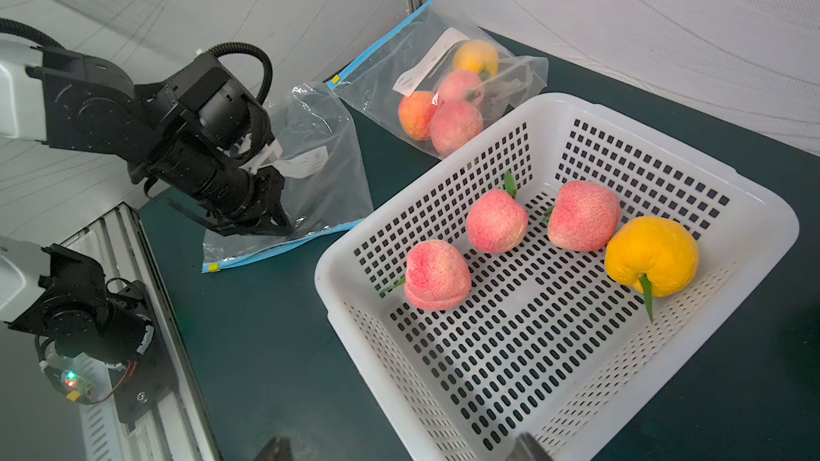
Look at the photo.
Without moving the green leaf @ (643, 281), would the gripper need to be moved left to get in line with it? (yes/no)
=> no
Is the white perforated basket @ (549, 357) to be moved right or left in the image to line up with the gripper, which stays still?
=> left
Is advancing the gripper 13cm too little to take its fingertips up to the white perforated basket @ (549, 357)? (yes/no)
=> yes
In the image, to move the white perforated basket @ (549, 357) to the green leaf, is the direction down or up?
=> up
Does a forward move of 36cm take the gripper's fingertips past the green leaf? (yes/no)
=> yes
